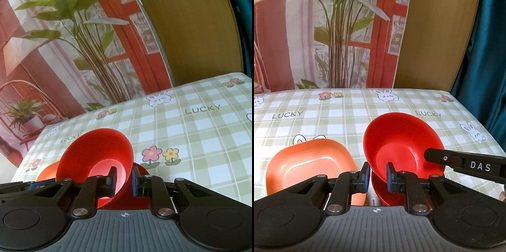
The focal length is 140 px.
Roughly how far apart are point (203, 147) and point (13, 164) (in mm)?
1326

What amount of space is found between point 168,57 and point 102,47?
22.3 cm

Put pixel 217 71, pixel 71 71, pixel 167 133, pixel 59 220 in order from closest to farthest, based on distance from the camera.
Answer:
1. pixel 59 220
2. pixel 167 133
3. pixel 217 71
4. pixel 71 71

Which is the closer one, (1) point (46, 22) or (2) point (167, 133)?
(2) point (167, 133)

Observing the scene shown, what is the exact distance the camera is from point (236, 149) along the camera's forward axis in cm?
19.8

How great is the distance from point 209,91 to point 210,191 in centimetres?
37.9

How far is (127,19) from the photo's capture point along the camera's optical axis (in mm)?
365

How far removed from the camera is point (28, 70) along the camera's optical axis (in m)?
0.474

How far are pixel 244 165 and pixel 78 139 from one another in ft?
0.855

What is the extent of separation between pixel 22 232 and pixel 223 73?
605mm

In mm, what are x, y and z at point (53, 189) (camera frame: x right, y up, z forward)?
(-44, -38, 75)

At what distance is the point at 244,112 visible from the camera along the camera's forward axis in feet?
0.799

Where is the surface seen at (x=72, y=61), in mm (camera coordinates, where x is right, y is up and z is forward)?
(-193, 239, 474)

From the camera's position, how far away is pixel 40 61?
45.7 centimetres

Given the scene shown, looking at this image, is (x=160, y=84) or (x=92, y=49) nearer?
(x=92, y=49)

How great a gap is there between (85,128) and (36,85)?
1.038 feet

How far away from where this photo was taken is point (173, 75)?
47.8 centimetres

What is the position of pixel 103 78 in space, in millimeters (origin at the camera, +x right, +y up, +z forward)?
(-84, 179, 520)

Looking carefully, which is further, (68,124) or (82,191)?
(68,124)

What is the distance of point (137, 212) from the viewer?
0.184 ft

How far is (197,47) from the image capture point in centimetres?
39.5

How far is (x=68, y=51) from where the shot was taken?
444 millimetres

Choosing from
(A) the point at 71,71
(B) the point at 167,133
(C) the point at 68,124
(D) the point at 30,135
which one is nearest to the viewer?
(B) the point at 167,133
